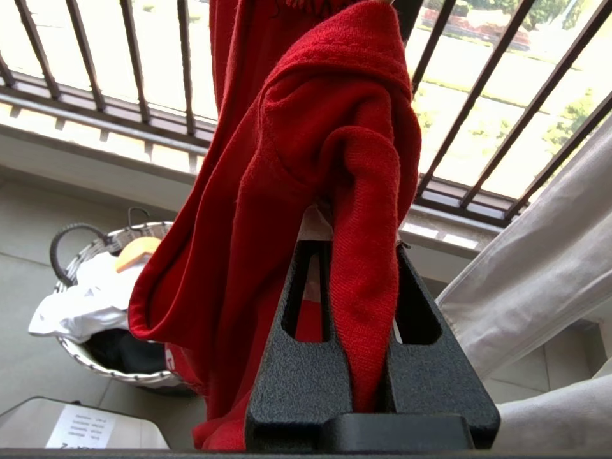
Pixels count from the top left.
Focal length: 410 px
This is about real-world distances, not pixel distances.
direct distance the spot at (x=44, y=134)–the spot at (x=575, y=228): 1235 millimetres
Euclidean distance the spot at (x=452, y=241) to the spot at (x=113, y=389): 949 millimetres
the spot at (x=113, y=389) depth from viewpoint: 1029 millimetres
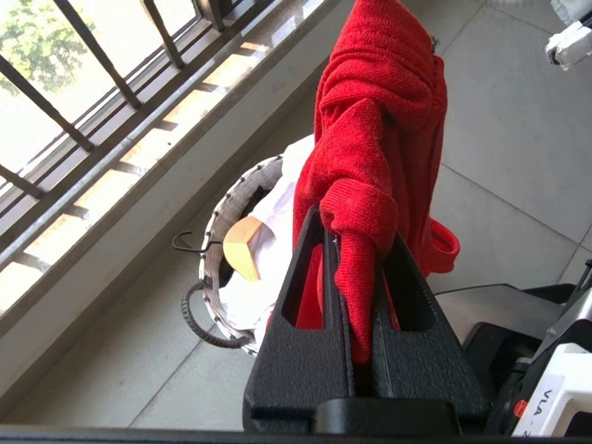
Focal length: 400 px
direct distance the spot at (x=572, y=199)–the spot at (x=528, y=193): 113 millimetres
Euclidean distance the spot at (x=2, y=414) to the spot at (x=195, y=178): 701 millimetres
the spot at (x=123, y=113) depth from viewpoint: 838 millimetres
